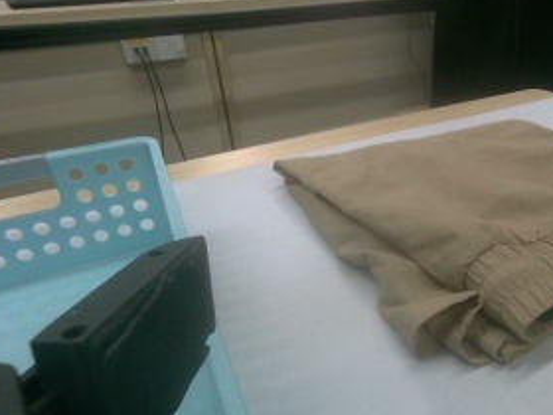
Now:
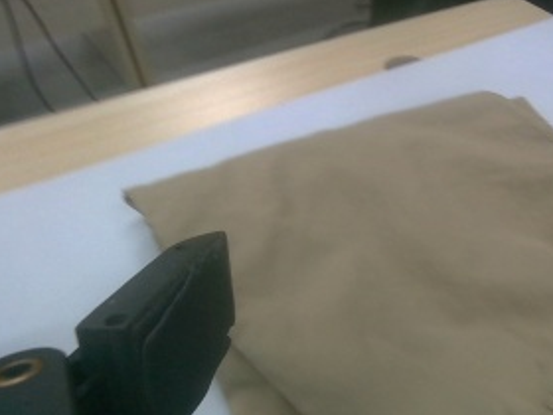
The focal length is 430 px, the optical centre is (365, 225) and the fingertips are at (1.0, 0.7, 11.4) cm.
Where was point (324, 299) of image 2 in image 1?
[396, 199]
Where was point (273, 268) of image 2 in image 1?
[364, 188]
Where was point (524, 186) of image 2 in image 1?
[532, 158]
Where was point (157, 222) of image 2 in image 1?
[293, 172]
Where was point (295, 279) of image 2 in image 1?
[377, 192]
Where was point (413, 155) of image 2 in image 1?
[455, 147]
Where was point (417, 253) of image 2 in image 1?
[456, 187]
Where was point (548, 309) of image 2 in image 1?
[545, 208]
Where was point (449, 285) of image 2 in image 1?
[477, 199]
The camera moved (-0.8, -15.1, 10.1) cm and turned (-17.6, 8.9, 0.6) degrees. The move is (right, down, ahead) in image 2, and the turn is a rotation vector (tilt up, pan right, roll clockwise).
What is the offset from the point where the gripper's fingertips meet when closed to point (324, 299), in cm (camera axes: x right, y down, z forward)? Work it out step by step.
Same point in image 1: (396, 199)
Lens distortion: small
With the camera's turn undone = (396, 199) rotated by (17.6, -8.9, -0.6) degrees = (327, 59)
Disparity in y = 59 - 299 = -240 px
Pixels from centre = 59 - 225 = -166 px
Depth = (focal length · move down - pixels from centre · move ahead) / disparity = (430 · (-15.1) - (-166) · 10.1) / (-240) = (-6493 - (-1676.6)) / (-240) = -4816.4 / (-240) = 20.1 cm
Right of the camera = (x - centre x) · depth / focal length = (324 - 365) · 20.1 / 430 = -1.9 cm
Down from the camera = (y - centre y) · depth / focal length = (299 - 225) · 20.1 / 430 = 3.5 cm
From the fingertips = (right, down, depth) - fingertips = (-1.9, 3.5, 20.1) - (1.0, 0.7, 11.4) = (-2.9, 2.8, 8.7) cm
Would the fingertips close on that exact spot? no
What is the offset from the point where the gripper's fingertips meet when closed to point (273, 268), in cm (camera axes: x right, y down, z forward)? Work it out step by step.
Same point in image 1: (364, 188)
Lens distortion: small
With the camera's turn undone = (364, 188) rotated by (17.6, -8.9, -0.6) degrees = (292, 45)
Disparity in y = 45 - 268 = -223 px
Pixels from centre = 45 - 225 = -180 px
Depth = (focal length · move down - pixels from centre · move ahead) / disparity = (430 · (-15.1) - (-180) · 10.1) / (-223) = (-6493 - (-1818)) / (-223) = -4675 / (-223) = 21.0 cm
Right of the camera = (x - centre x) · depth / focal length = (273 - 365) · 21.0 / 430 = -4.5 cm
Down from the camera = (y - centre y) · depth / focal length = (268 - 225) · 21.0 / 430 = 2.1 cm
From the fingertips = (right, down, depth) - fingertips = (-4.5, 2.1, 21.0) - (1.0, 0.7, 11.4) = (-5.5, 1.4, 9.6) cm
Would the fingertips close on that exact spot? no
